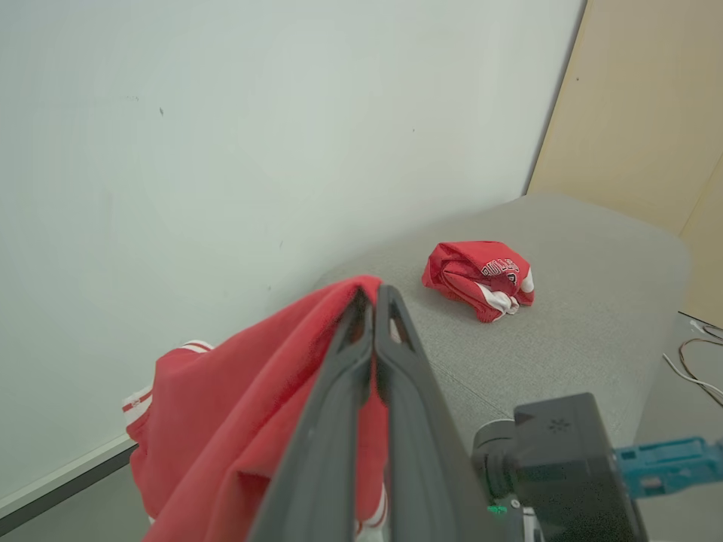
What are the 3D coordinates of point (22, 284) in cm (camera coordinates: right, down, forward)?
(-44.6, 1.8, 46.9)

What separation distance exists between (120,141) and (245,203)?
22.1 centimetres

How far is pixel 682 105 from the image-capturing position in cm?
115.5

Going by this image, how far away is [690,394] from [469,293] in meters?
0.939

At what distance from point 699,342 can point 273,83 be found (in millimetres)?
1584

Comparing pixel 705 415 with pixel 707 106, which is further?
pixel 707 106

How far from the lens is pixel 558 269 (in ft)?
2.556

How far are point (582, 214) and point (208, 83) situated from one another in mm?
1146

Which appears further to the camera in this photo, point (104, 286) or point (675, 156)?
point (675, 156)

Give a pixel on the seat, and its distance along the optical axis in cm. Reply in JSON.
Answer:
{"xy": [587, 316], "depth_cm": 64.0}

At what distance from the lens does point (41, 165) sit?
0.442m

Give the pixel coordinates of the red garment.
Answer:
(225,407)

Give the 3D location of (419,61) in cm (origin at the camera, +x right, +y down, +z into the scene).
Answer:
(13.6, -49.4, 86.6)

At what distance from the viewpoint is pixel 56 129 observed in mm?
442

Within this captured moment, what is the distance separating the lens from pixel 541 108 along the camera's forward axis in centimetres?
151.2

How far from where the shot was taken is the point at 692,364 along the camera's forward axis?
1.110 m

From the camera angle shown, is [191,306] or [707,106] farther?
[707,106]

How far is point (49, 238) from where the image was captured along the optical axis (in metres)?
0.475

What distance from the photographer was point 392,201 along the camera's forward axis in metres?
1.000
